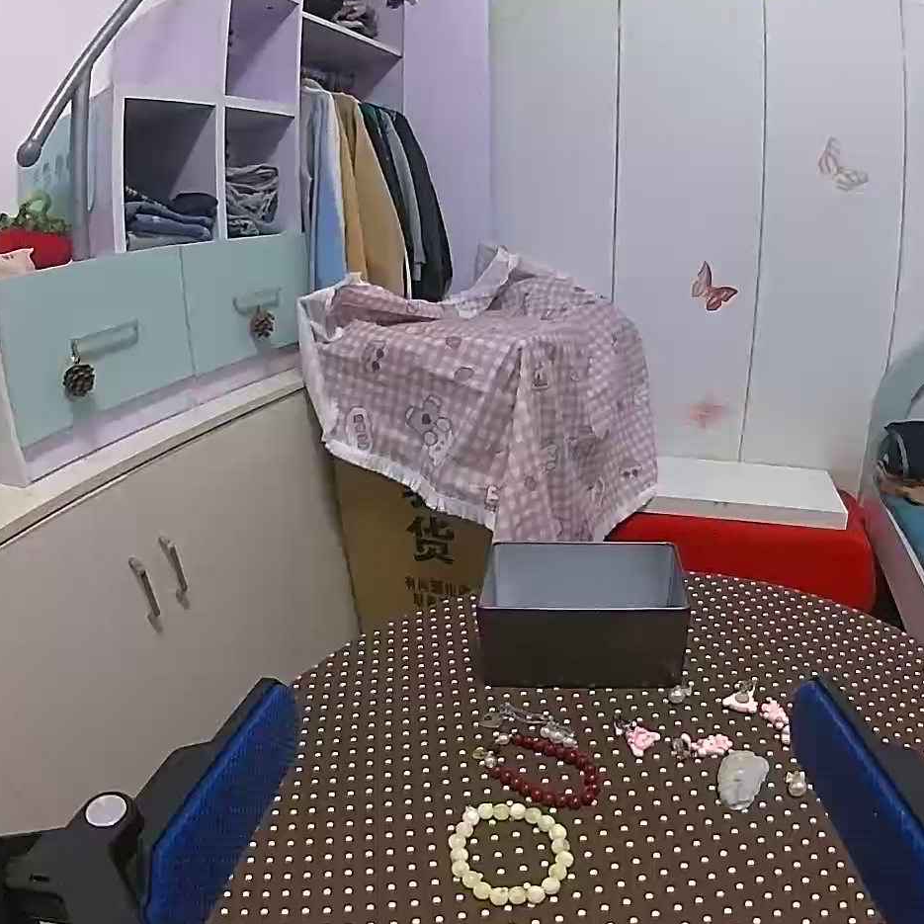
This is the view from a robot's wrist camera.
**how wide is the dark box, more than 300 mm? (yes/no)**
no

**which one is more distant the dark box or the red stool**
the red stool

